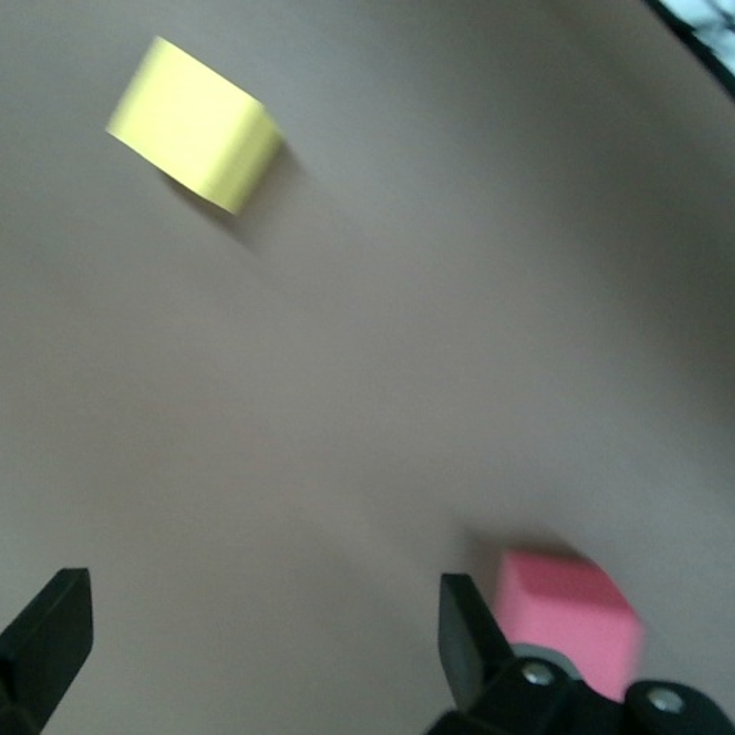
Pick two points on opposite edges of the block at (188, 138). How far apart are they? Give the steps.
Physical size ≈ 5.9 cm
Edges: (165, 173), (227, 80)
Apparent size = sqrt((227 - 165)^2 + (173 - 80)^2) = 112 px
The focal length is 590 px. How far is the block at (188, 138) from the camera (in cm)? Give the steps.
Distance from the camera = focal length * physical size / apparent size = 590 * 5.9 / 112 = 31.1 cm
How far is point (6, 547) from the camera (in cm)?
44.1
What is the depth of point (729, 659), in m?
0.372
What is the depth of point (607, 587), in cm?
35.1
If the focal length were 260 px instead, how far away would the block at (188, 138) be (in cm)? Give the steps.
Distance from the camera = focal length * physical size / apparent size = 260 * 5.9 / 112 = 13.7 cm
